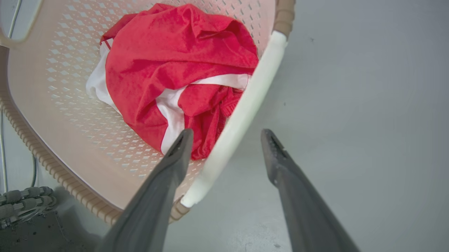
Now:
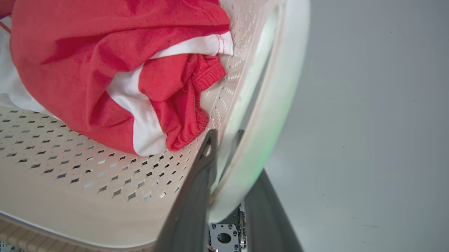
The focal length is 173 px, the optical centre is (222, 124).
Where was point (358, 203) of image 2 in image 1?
out of view
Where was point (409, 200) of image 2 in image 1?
out of view
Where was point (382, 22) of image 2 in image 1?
out of view
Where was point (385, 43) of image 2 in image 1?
out of view
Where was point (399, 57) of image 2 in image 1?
out of view
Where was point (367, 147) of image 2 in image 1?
out of view
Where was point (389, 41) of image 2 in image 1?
out of view
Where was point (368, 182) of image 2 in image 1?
out of view
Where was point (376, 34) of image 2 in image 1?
out of view
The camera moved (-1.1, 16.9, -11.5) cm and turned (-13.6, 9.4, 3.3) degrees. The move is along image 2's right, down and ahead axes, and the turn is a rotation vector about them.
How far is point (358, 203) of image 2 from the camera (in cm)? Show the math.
In image 1: out of view, so can't triangulate
Depth ≈ 35.7 cm
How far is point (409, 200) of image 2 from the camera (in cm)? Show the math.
In image 1: out of view, so can't triangulate
Depth ≈ 35.0 cm
